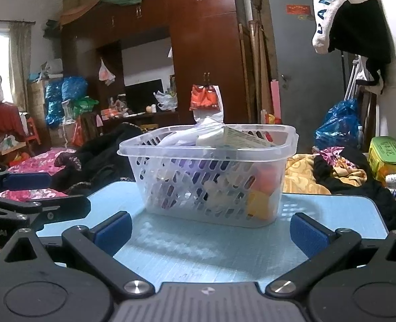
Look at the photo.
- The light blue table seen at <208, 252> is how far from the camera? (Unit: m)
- I'd say 0.318 m.
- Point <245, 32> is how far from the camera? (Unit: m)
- I'd say 2.435 m.
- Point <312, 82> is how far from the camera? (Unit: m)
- I'd say 2.398 m.
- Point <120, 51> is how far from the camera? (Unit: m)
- I'd say 3.256 m.
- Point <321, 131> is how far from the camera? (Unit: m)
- I'd say 1.498 m.
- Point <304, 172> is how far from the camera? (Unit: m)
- I'd say 1.141 m.
